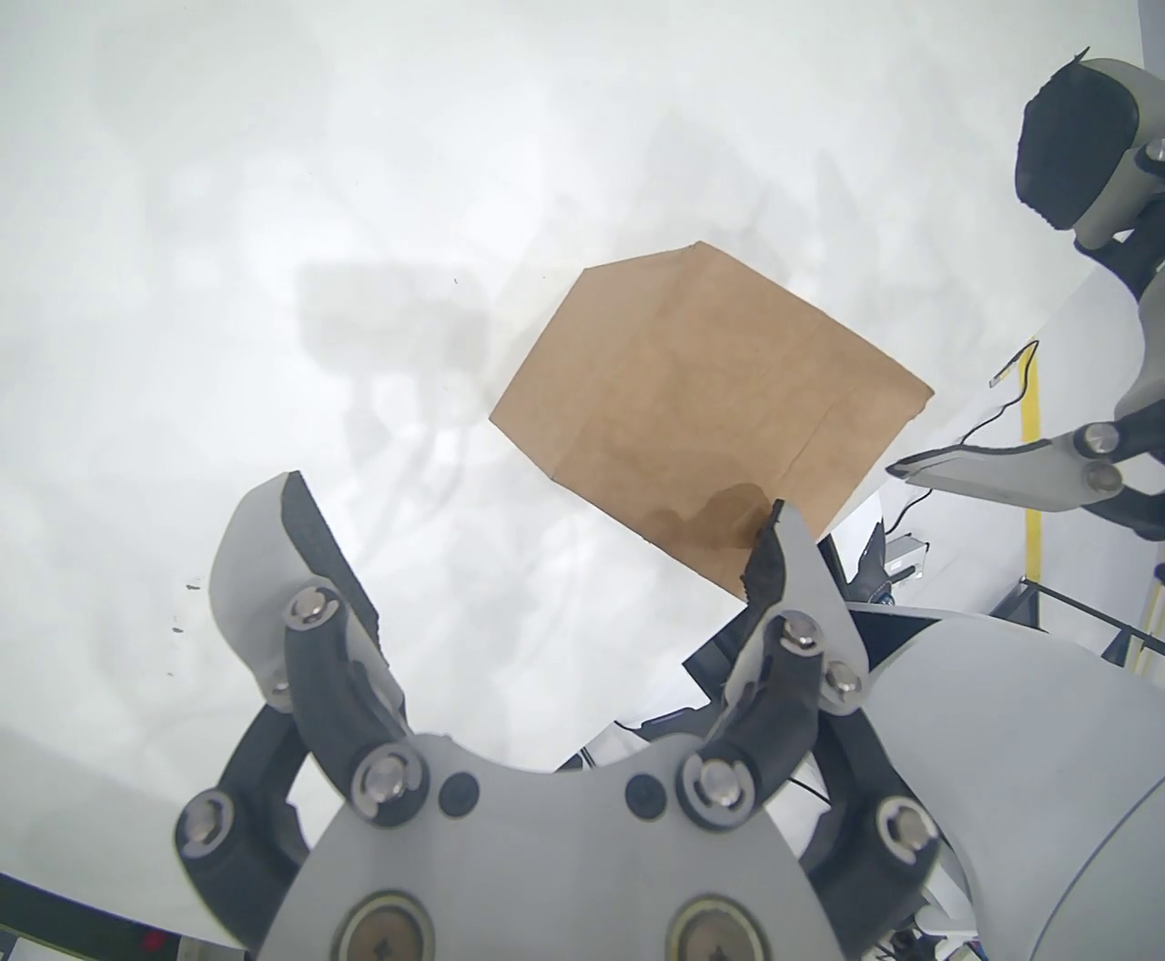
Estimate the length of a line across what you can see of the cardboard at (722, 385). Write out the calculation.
Real span ≈ 7.7 cm
Edge pixels: (630, 528), (784, 290)
Span in the image = √((784 - 630)² + (528 - 290)²) = 283 px
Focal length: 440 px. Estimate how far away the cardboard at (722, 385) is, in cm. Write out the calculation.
Depth = focal length × real span / span in the image = 440 × 7.7 / 283 = 12.0 cm
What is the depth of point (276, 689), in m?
0.072
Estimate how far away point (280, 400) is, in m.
0.166
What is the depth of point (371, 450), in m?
0.184
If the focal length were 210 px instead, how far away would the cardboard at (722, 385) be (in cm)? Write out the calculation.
Depth = focal length × real span / span in the image = 210 × 7.7 / 283 = 5.7 cm
